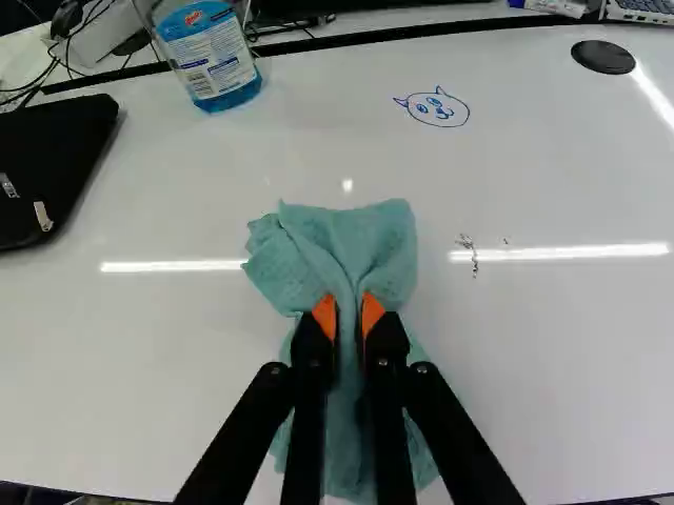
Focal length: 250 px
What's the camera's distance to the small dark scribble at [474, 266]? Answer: 244 mm
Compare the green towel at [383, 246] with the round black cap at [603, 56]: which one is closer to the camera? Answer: the green towel
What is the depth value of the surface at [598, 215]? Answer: 253 mm
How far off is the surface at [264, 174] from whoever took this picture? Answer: 321 mm
